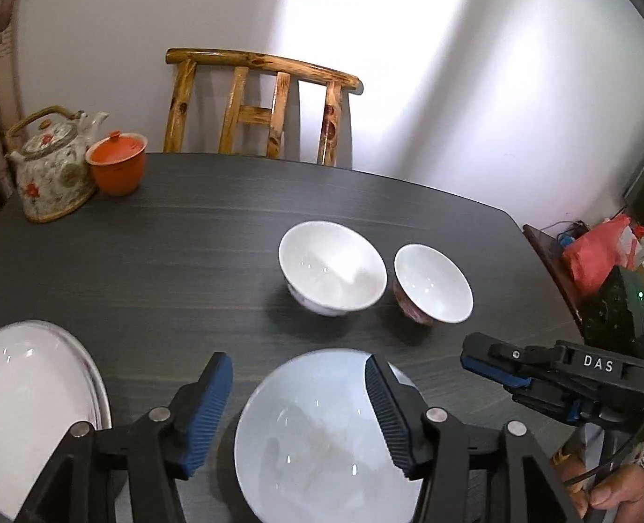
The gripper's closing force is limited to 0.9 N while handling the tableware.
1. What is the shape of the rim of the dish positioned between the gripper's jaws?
The rim of the dish is round.
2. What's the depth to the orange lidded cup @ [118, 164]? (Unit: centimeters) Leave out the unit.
27.4
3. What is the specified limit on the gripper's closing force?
The closing force is limited to 0.9 N.
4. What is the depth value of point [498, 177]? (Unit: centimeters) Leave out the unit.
79.0
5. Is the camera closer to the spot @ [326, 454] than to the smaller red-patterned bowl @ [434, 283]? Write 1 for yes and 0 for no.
1
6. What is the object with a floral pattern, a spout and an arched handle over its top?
The object is a teapot.
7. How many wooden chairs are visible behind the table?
One chair.
